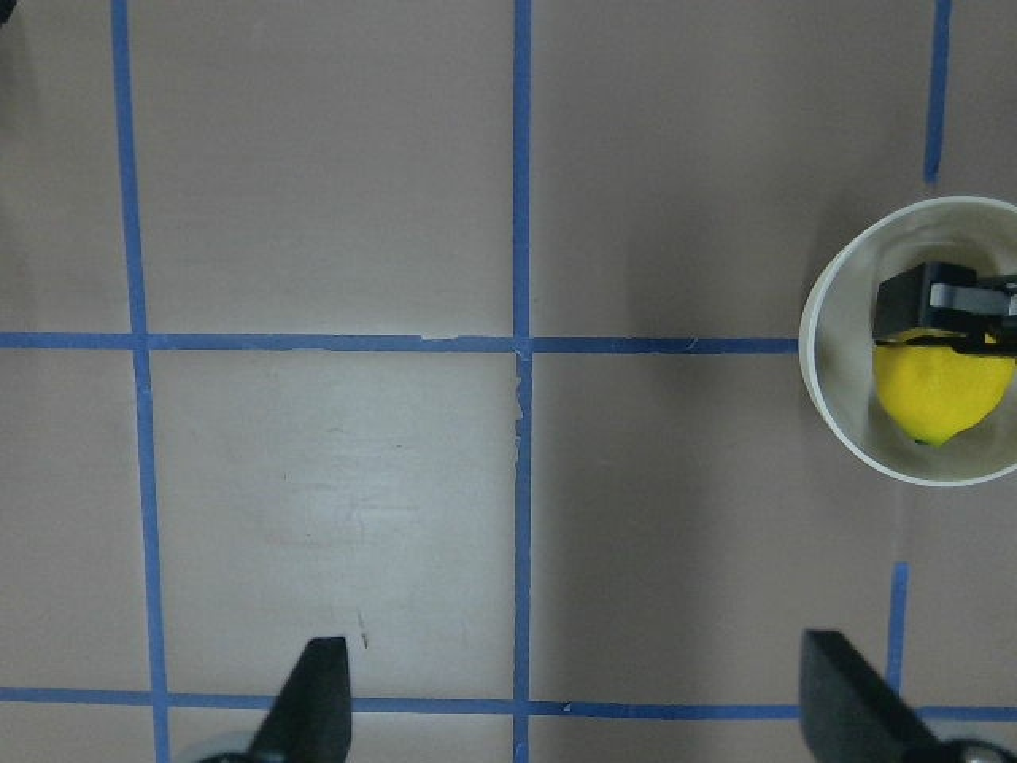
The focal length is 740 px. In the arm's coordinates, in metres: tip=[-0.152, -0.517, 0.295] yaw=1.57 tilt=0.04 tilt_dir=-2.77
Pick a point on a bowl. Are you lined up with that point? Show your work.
Bowl: pixel (970, 231)
Where the gripper would land: (543, 438)
Gap right in the picture ~ 0.240 m
Gap up in the picture ~ 0.118 m
Picture right, in the arm's axes = (cos(yaw), sin(yaw)) = (cos(1.57), sin(1.57)) = (0.001, 1.000)
Picture up, in the arm's axes = (-sin(yaw), cos(yaw)) = (-1.000, 0.001)
Move = gap right * picture right + gap up * picture up = 0.240 * (0.001, 1.000) + 0.118 * (-1.000, 0.001) = (-0.118, 0.240) m
New position = tip + move = (-0.152, -0.517) + (-0.118, 0.240) = (-0.270, -0.277) m
Length of the move = sqrt((-0.118)**2 + 0.240**2) = 0.267 m
Lined up (within 0.02 m)? 0.267 >= 0.02, so no
